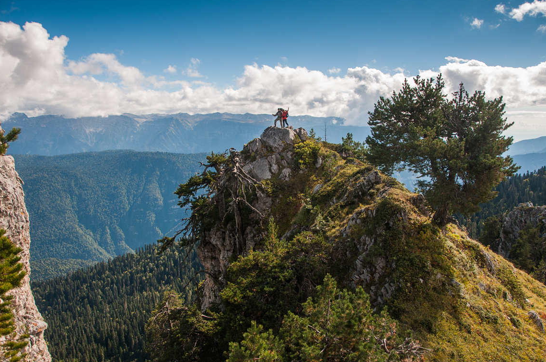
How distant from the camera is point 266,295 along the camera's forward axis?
1428 cm

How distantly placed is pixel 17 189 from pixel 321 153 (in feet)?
97.9

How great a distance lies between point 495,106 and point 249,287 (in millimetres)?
20356

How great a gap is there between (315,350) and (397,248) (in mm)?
9059

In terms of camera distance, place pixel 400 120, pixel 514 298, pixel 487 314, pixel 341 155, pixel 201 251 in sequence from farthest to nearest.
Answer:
pixel 341 155
pixel 201 251
pixel 400 120
pixel 514 298
pixel 487 314

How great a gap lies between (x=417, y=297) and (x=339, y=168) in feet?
55.0

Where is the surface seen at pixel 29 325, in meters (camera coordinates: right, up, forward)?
(-18.04, -10.76, 18.34)

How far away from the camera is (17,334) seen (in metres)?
16.4

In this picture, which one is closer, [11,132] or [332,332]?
[332,332]

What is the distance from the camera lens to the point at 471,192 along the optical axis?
17.4 metres

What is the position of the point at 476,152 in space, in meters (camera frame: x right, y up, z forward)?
(14.12, 1.98, 17.63)

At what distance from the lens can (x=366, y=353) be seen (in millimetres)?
8236

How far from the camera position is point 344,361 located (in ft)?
29.7

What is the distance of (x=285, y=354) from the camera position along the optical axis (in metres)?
9.88

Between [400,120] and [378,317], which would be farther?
[400,120]

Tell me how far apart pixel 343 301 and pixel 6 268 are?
503 inches

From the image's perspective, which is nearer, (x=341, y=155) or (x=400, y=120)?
(x=400, y=120)

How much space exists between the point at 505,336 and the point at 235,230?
20409 millimetres

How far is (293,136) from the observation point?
35.1m

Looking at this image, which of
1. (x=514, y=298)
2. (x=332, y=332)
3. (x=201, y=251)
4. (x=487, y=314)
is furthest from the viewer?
(x=201, y=251)

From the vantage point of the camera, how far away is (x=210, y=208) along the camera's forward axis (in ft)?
79.5

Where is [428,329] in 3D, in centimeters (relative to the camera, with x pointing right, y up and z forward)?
(750, -719, 1226)

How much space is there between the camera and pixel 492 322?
13.1 metres
